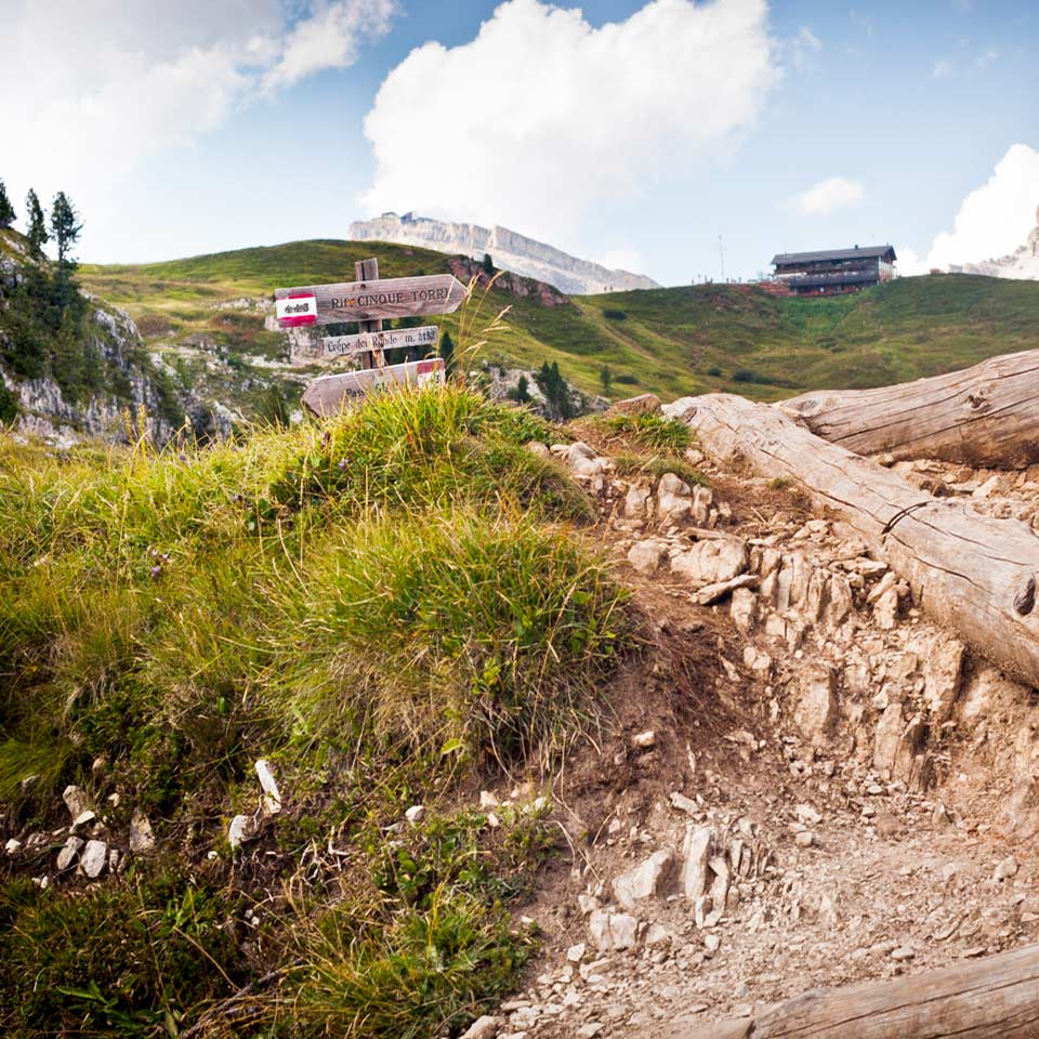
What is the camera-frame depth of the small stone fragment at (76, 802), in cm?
458.2
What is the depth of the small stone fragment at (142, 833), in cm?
436.7
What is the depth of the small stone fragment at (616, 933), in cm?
355.5
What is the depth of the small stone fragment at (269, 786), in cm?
438.7
